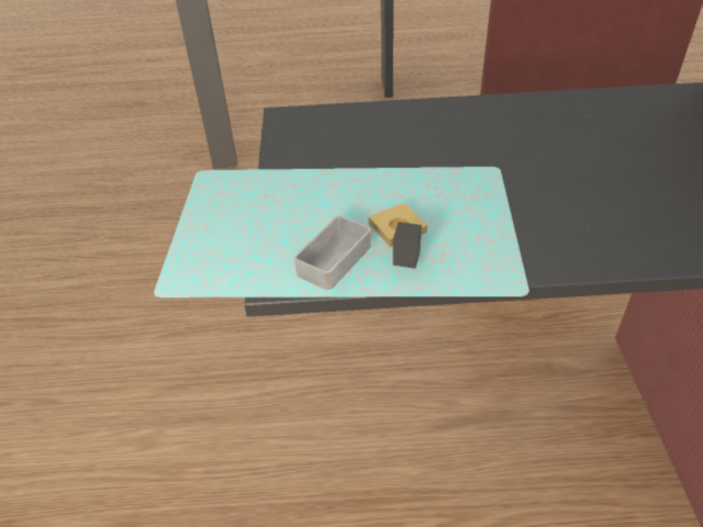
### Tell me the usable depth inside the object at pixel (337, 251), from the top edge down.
32 millimeters

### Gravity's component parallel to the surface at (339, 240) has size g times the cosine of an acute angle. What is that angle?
89 deg

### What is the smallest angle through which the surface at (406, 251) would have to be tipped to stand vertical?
0 deg

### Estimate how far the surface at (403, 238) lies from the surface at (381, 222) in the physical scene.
101 millimeters

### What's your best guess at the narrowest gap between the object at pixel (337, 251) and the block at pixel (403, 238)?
43 millimeters

